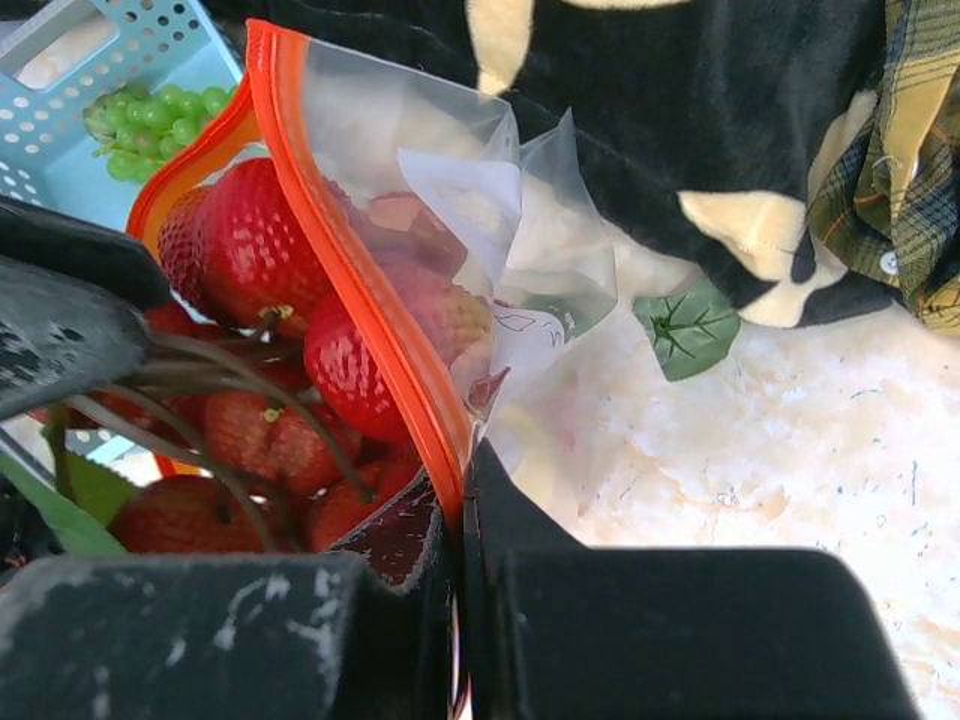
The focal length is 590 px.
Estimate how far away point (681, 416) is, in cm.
35.8
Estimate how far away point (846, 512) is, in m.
0.333
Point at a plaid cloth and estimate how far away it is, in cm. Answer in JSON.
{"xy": [902, 150], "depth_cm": 20.5}
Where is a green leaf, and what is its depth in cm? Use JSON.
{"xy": [692, 326], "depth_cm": 35.8}
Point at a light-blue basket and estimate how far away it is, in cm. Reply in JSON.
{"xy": [165, 41], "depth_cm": 43.5}
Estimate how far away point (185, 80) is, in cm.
45.6
